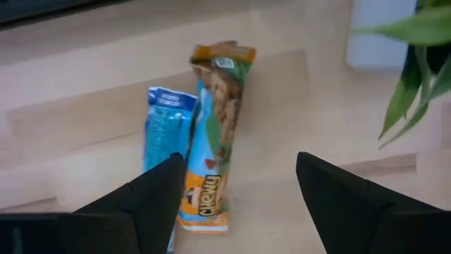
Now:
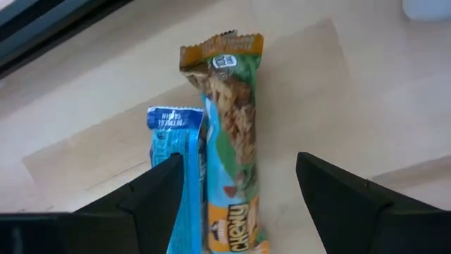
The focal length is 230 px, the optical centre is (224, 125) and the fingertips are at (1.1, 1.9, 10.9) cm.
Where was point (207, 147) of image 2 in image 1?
[196, 126]
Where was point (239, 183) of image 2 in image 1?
[218, 159]
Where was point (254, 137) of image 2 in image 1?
[235, 124]
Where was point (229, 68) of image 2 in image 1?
[228, 68]
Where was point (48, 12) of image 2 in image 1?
out of view
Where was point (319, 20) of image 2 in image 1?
[295, 48]
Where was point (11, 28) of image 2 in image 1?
out of view
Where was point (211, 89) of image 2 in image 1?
[211, 82]
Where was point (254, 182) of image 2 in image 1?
[228, 160]
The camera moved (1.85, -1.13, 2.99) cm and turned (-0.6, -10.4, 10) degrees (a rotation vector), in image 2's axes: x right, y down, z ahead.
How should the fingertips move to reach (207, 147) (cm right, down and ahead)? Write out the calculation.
Match in image 1: (196, 126)
Lens distortion: small
Corrected for the turn = (196, 126) rotated by (0.6, 10.4, -10) degrees = (238, 125)
Shift in x = 238 − 207 = 31 px
Pixels from centre = 238 − 224 = 14 px
Depth = (focal length × move right − pixels from centre × move ahead) / shift = (230 × 1.85 − 14 × 2.99) / 31 = (425.5 − 41.86) / 31 = 383.64 / 31 = 12.4 cm
Right of the camera = (x − centre x) × depth / focal length = (207 − 224) × 12.4 / 230 = -0.9 cm
Down from the camera = (y − centre y) × depth / focal length = (147 − 125) × 12.4 / 230 = 1.2 cm
From the fingertips = (right, down, depth) − fingertips = (-0.9, 1.2, 12.4) − (1.1, 1.9, 10.9) = (-2.0, -0.7, 1.5) cm
Between the fingers? no
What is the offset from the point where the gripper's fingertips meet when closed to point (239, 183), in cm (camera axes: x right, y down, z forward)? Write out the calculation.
Match in image 1: (218, 159)
Lens distortion: small
Corrected for the turn = (218, 159) rotated by (0.6, 10.4, -10) degrees = (266, 154)
Shift in y = 154 − 183 = -29 px
Pixels from centre = 154 − 125 = 29 px
Depth = (focal length × move down − pixels from centre × move ahead) / shift = (230 × (-1.13) − 29 × 2.99) / (-29) = (-259.9 − 86.71) / (-29) = -346.61 / (-29) = 12.0 cm
Right of the camera = (x − centre x) × depth / focal length = (239 − 224) × 12.0 / 230 = 0.8 cm
Down from the camera = (y − centre y) × depth / focal length = (183 − 125) × 12.0 / 230 = 3.0 cm
From the fingertips = (right, down, depth) − fingertips = (0.8, 3.0, 12.0) − (1.1, 1.9, 10.9) = (-0.3, 1.1, 1.1) cm
Between the fingers? maybe
